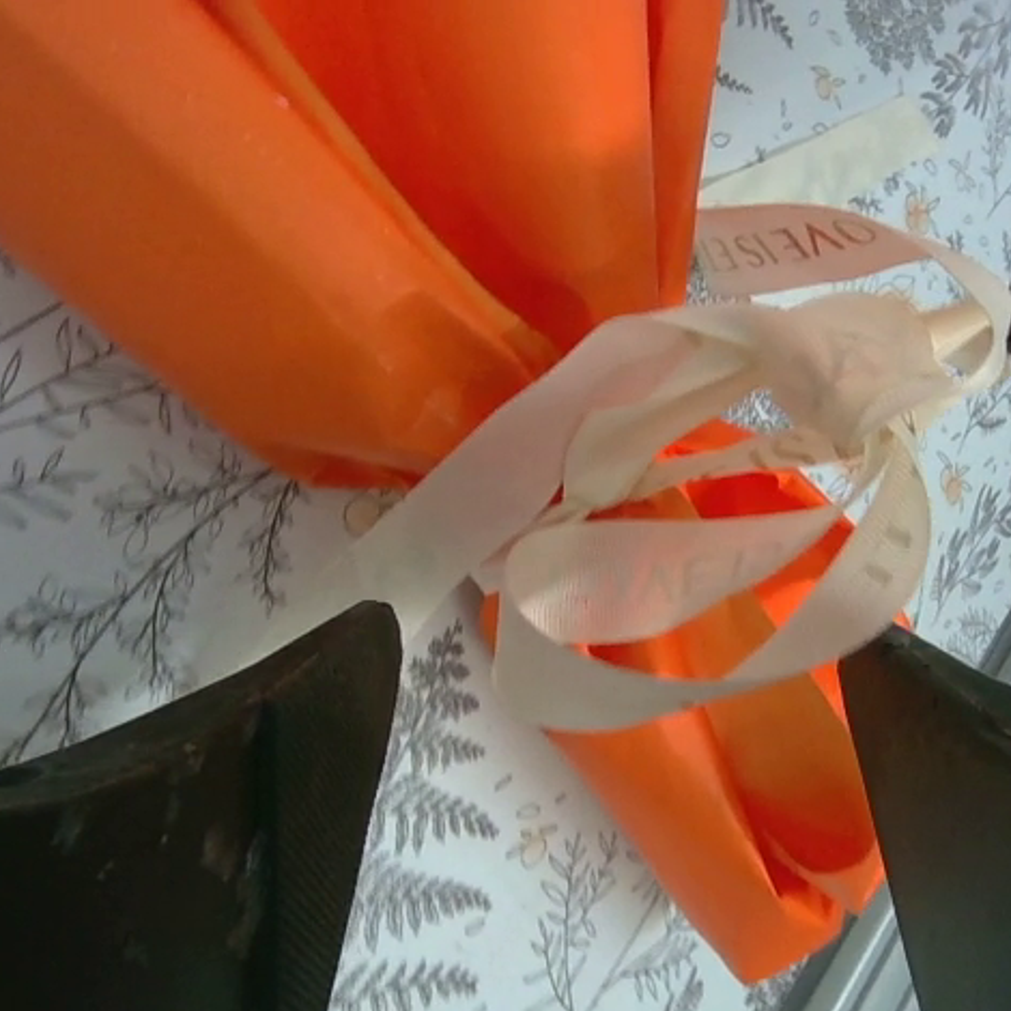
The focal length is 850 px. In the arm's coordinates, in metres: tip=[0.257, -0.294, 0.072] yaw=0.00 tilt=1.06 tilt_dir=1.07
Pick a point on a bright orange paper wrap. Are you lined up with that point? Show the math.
Bright orange paper wrap: at (347, 214)
Where the gripper would land if lowered vertically: (616, 621)
Offset right in the image ~ -0.047 m
Offset up in the image ~ 0.064 m
Image right, in the arm's axes = (cos(yaw), sin(yaw)) = (cos(0.00), sin(0.00)) = (1.000, 0.000)
Image up, in the arm's axes = (-sin(yaw), cos(yaw)) = (0.000, 1.000)
Move = offset right * image right + offset up * image up = -0.047 * (1.000, 0.000) + 0.064 * (0.000, 1.000) = (-0.047, 0.064) m
Goal = tip + move = (0.257, -0.294) + (-0.047, 0.064) = (0.210, -0.230) m
Distance to move = sqrt((-0.047)**2 + 0.064**2) = 0.079 m
Lined up (within 0.02 m)? 0.079 >= 0.02, so no
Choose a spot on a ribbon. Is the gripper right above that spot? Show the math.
Ribbon: at (863, 368)
Where the gripper would land if lowered vertically: (616, 621)
Offset right in the image ~ 0.013 m
Offset up in the image ~ 0.041 m
Image right, in the arm's axes = (cos(yaw), sin(yaw)) = (cos(0.00), sin(0.00)) = (1.000, 0.000)
Image up, in the arm's axes = (-sin(yaw), cos(yaw)) = (0.000, 1.000)
Move = offset right * image right + offset up * image up = 0.013 * (1.000, 0.000) + 0.041 * (0.000, 1.000) = (0.013, 0.041) m
Goal = tip + move = (0.257, -0.294) + (0.013, 0.041) = (0.270, -0.253) m
Distance to move = sqrt(0.013**2 + 0.041**2) = 0.043 m
Lined up (within 0.02 m)? 0.043 >= 0.02, so no
